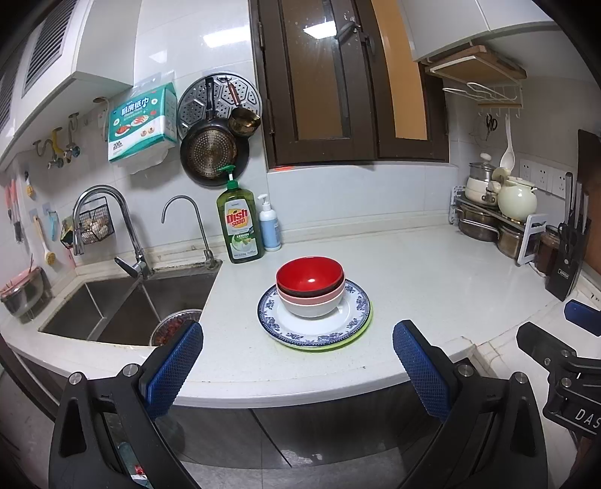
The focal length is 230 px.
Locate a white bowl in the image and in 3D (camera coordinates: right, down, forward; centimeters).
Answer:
(311, 308), at (2.2, 8.6, 37.2)

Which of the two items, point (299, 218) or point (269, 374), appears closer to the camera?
point (269, 374)

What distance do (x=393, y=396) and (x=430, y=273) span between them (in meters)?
0.319

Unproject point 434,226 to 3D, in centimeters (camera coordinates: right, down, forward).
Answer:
(52.7, -11.3, 78.1)

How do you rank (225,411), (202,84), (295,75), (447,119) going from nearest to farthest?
(225,411)
(202,84)
(295,75)
(447,119)

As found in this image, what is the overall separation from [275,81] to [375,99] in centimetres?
34.9

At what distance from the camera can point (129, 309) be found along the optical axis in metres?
0.577

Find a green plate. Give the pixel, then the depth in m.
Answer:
(365,326), 0.369 m

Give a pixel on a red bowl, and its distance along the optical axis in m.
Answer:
(310, 272), 0.451 m

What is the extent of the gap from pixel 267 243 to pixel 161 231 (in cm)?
40.0

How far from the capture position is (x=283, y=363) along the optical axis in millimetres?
340

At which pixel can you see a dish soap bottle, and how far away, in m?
(240,221), 0.620 m

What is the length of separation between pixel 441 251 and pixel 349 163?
1.323 ft

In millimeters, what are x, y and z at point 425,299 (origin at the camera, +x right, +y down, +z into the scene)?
(270, 93, 430)

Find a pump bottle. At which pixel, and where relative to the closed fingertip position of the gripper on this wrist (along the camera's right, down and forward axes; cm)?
(270, 223), offset (-8.3, -12.9, 55.1)

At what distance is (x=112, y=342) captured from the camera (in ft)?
1.451

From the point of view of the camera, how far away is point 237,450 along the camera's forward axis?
425mm

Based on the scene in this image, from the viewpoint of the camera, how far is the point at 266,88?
1.994 feet

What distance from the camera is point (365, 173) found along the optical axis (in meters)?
0.705

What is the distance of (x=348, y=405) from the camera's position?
1.052 feet

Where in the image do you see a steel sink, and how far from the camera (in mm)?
(123, 301), 561 mm

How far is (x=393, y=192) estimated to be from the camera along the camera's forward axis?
0.738 meters

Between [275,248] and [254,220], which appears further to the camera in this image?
[275,248]
